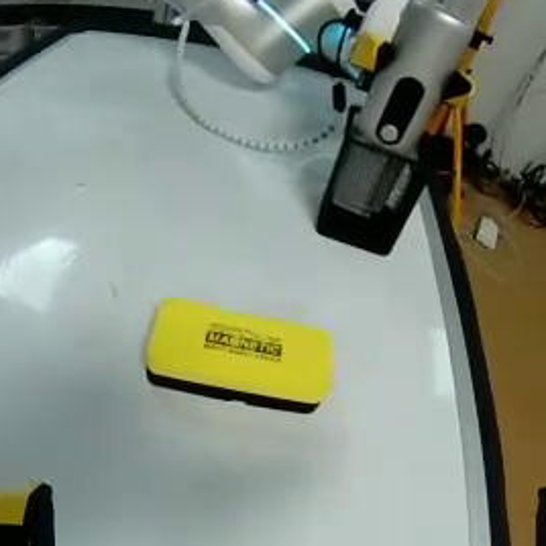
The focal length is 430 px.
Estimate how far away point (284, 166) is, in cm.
43.2
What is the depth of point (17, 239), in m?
0.284
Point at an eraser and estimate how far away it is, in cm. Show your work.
Position in the image: (239, 351)
Endpoints: (147, 336), (333, 376)
Apparent size = sqrt((333 - 147)^2 + (376 - 336)^2) = 190 px
True size ≈ 11.5 cm
Distance from the camera = focal length * true size / apparent size = 430 * 11.5 / 190 = 26.0 cm
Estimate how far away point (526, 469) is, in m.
1.189
